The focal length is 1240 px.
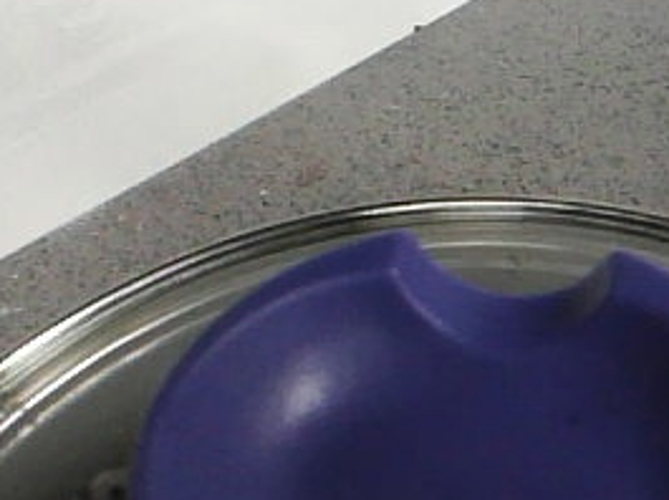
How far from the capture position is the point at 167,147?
17.60 inches

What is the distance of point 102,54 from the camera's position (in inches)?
15.99

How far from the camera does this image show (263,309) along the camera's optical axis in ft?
0.367

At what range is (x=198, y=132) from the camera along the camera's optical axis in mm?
454

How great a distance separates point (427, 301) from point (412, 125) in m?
0.351

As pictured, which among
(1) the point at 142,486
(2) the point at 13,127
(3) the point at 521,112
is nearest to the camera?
(1) the point at 142,486

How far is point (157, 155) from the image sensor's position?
445 mm

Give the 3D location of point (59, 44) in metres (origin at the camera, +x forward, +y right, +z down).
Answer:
(0.393, -0.084, -0.063)

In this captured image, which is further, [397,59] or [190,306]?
[397,59]

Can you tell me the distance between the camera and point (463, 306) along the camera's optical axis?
4.44 inches

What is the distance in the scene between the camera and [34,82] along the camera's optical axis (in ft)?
1.296

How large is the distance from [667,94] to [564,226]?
11.14 inches

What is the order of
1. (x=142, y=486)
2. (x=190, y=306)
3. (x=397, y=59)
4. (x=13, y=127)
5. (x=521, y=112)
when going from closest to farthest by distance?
(x=142, y=486)
(x=190, y=306)
(x=13, y=127)
(x=521, y=112)
(x=397, y=59)

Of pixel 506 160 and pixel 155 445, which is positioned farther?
pixel 506 160

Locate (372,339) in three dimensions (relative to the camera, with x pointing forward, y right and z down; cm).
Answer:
(11.2, 0.3, 0.8)

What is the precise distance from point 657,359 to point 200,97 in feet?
1.155

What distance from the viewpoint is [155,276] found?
0.651 feet

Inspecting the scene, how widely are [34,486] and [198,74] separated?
0.919 ft

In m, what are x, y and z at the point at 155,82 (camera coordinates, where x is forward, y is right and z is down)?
(0.428, -0.060, -0.057)

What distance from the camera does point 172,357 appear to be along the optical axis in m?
0.186

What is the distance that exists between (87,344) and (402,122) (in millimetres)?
285

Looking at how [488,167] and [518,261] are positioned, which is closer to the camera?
[518,261]

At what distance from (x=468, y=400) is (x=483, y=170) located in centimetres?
33.4
